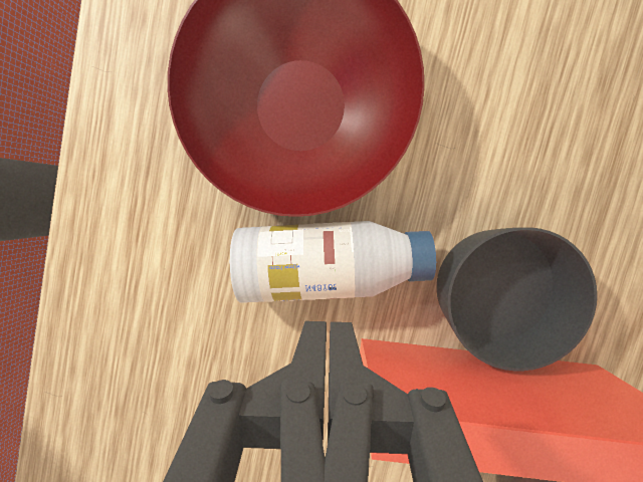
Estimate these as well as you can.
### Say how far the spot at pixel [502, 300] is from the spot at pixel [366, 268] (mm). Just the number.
107

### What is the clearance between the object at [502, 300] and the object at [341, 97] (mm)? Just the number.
63

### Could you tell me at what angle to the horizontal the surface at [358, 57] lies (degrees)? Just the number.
33

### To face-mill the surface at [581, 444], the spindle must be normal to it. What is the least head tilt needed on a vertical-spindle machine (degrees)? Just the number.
0

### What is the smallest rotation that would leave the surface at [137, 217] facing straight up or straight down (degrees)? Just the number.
0

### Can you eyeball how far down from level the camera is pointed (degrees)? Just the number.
84

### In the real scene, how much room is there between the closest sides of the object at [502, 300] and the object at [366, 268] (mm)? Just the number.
9

